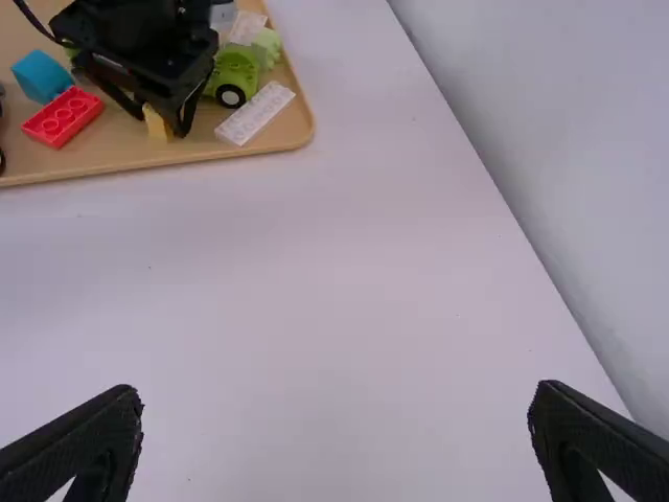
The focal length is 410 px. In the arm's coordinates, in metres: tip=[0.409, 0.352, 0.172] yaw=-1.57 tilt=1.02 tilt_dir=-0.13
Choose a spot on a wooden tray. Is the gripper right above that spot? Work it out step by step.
Wooden tray: pixel (115, 145)
Where the gripper would land: (279, 472)
Offset right in the picture: about -0.166 m
Offset up in the picture: about 0.260 m
Picture right, in the arm's axes = (cos(yaw), sin(yaw)) = (cos(-1.57), sin(-1.57)) = (0.001, -1.000)
Picture up, in the arm's axes = (-sin(yaw), cos(yaw)) = (1.000, 0.001)
Move = offset right * picture right + offset up * picture up = -0.166 * (0.001, -1.000) + 0.260 * (1.000, 0.001) = (0.260, 0.166) m
New position = tip + move = (0.409, 0.352) + (0.260, 0.166) = (0.669, 0.518) m
Length of the move = sqrt(0.260^2 + 0.166^2) = 0.308 m
Lined up (within 0.02 m)? 0.308 >= 0.02, so no
